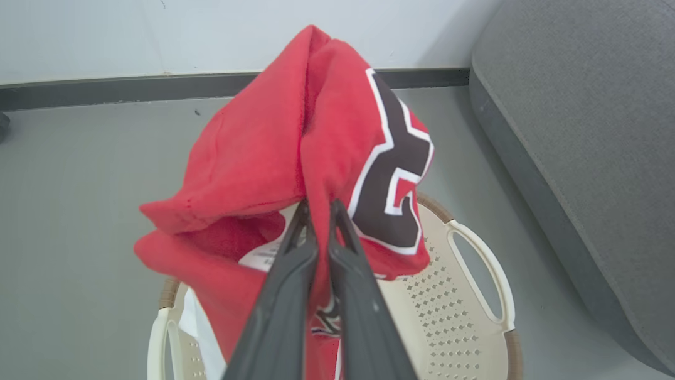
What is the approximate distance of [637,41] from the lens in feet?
1.093

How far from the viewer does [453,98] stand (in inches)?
26.30

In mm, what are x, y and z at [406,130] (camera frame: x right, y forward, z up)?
(26, 114, 22)

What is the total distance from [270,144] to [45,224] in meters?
0.464

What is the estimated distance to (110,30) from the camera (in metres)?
0.395

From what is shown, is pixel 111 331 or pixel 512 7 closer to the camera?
pixel 111 331

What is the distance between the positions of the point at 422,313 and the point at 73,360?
0.427 m

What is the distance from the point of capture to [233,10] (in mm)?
423

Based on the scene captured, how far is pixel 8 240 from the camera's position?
1.163 feet

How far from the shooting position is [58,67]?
412mm

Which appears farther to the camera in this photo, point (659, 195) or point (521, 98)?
point (521, 98)

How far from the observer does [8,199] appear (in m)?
0.378

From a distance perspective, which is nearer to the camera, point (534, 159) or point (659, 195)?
point (659, 195)

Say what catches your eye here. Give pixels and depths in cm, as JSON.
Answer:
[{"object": "red clothing", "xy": [293, 146], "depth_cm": 10.3}, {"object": "basket", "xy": [450, 334], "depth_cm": 35.6}, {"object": "seat", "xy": [607, 146], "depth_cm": 36.8}]

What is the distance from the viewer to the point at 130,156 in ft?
1.471

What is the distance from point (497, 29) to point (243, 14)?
39.8 centimetres

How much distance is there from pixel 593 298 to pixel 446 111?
40.6cm

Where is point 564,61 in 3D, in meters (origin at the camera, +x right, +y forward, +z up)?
(0.298, 0.405, 0.168)
